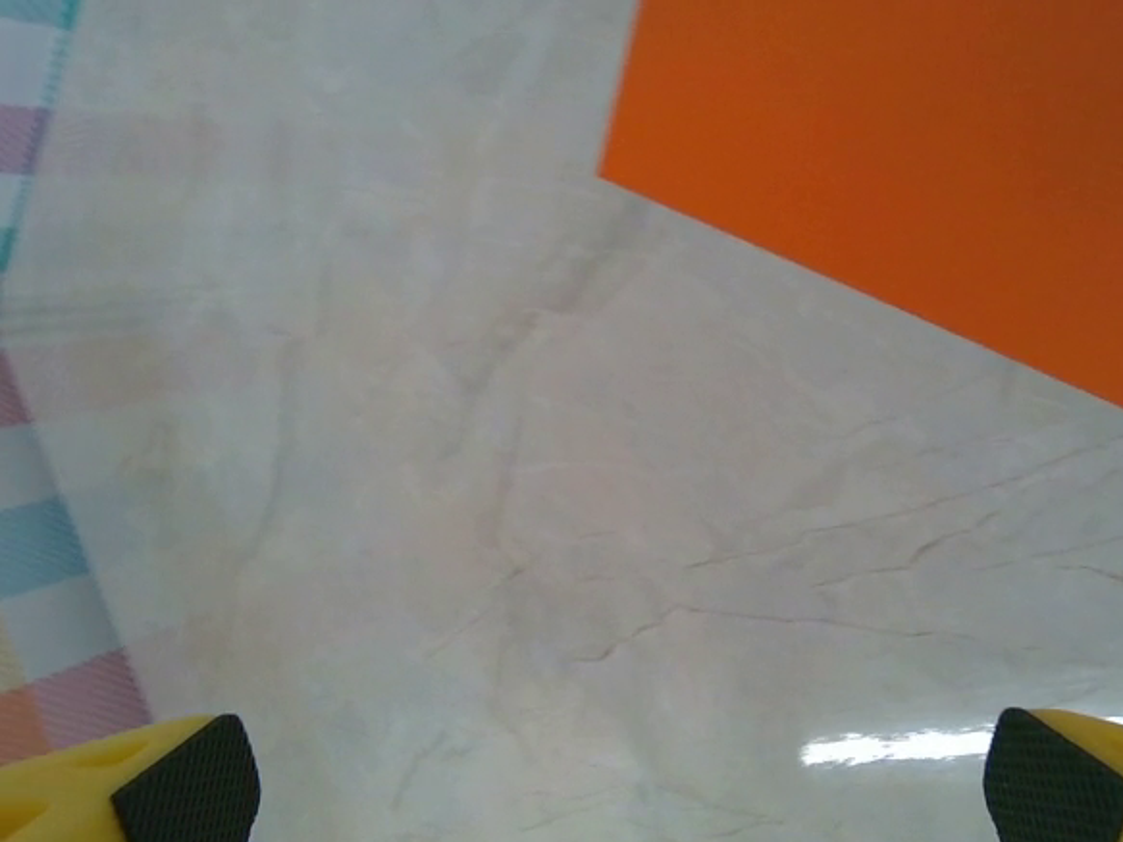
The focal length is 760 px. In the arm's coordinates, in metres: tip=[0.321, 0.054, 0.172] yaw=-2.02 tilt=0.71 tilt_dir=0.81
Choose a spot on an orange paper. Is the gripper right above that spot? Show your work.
Orange paper: at (1008, 168)
Going straight down, the gripper lands at: (969, 481)
Gap right in the image ≈ 0.002 m
Gap up in the image ≈ 0.079 m
Image right, in the arm's axes = (cos(yaw), sin(yaw)) = (cos(-2.02), sin(-2.02)) = (-0.434, -0.901)
Image up, in the arm's axes = (-sin(yaw), cos(yaw)) = (0.901, -0.434)
Move = gap right · image right + gap up · image up = 0.002 · (-0.434, -0.901) + 0.079 · (0.901, -0.434) = (0.070, -0.036) m
Target = tip + move = (0.321, 0.054) + (0.070, -0.036) = (0.391, 0.018) m
Length of the move = √(0.070² + (-0.036)²) = 0.079 m
Lined up (within 0.02 m)? 0.079 ≥ 0.02, so no
